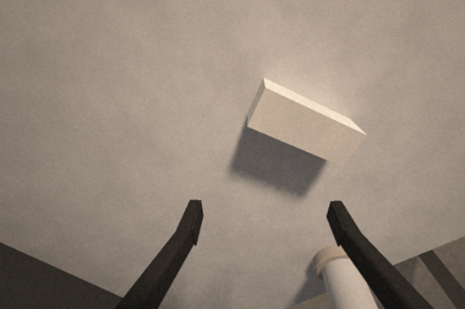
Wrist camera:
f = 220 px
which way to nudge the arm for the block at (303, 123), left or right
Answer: Right for the block at (303, 123).
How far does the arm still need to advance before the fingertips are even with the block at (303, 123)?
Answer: About 109 millimetres, forward only.
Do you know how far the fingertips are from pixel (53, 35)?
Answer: Approximately 274 millimetres.
